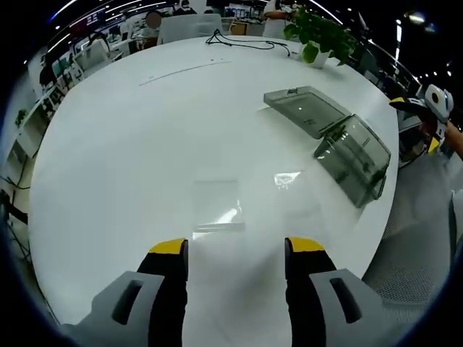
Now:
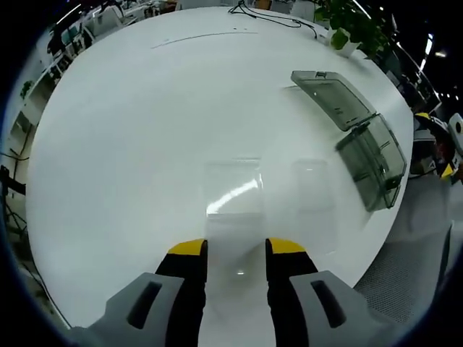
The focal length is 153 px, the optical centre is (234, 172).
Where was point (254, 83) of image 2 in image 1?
[231, 110]
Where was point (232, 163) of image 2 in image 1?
[215, 182]
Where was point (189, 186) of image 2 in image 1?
[178, 206]
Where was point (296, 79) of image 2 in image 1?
[268, 101]
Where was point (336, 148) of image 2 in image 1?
[314, 156]
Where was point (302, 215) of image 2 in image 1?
[286, 222]
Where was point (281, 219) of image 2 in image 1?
[265, 227]
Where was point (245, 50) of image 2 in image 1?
[222, 80]
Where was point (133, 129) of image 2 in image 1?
[128, 160]
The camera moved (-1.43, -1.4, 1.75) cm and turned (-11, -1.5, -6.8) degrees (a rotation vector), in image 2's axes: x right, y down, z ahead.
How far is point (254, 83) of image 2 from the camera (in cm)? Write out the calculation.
Match in image 1: (231, 110)
Lens distortion: too large to triangulate
Depth by eye ≈ 19.8 cm
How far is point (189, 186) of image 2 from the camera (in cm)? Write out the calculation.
Match in image 1: (178, 206)
Lens distortion: small
Corrected for the turn = (178, 206) rotated by (11, 1.5, 6.8) degrees = (182, 170)
Disparity in y = 170 − 186 = -16 px
Pixels from centre = 170 − 172 = -2 px
Depth = (focal length × move down − pixels from centre × move ahead) / disparity = (153 × (-1.4) − (-2) × 1.75) / (-16) = (-214.2 − (-3.5)) / (-16) = -210.7 / (-16) = 13.2 cm
